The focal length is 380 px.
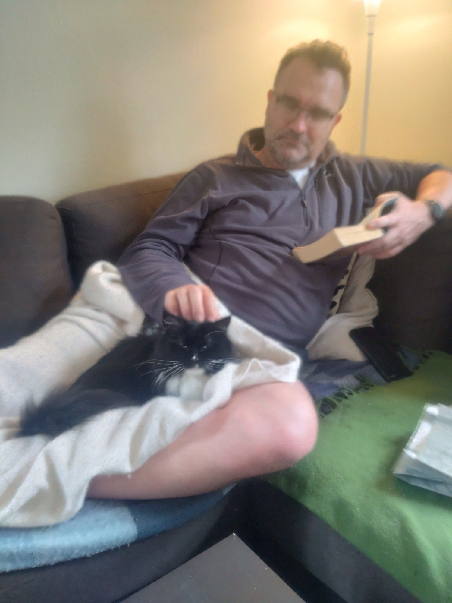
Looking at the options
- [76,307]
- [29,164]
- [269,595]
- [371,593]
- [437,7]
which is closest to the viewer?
[269,595]

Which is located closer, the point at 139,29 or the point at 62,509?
the point at 62,509

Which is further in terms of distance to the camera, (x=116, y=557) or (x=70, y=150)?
(x=70, y=150)

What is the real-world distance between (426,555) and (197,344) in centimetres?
44

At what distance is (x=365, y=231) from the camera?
29.3 inches

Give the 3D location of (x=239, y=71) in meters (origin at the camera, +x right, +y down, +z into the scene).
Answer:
(0.05, -0.78, 1.28)

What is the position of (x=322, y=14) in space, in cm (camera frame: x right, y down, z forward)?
(36, -107, 141)

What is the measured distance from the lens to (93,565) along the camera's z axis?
522 mm

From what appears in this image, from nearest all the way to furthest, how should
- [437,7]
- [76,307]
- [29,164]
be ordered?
[76,307] → [29,164] → [437,7]

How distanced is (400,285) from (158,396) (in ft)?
2.08

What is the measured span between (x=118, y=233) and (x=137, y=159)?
33 cm

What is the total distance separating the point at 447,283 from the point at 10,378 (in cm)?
92

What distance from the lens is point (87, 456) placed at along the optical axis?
20.6 inches

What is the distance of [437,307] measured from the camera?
2.90 ft

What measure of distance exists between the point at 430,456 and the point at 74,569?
526mm

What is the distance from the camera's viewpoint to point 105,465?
0.52m

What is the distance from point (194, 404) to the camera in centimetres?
60

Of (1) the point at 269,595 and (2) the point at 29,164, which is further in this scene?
(2) the point at 29,164

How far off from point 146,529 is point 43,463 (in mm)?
175

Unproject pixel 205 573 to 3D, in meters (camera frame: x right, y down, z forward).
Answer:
(-0.02, 0.33, 0.45)

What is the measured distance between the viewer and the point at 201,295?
68cm

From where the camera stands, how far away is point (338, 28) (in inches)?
56.9

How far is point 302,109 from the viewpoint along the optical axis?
2.85ft
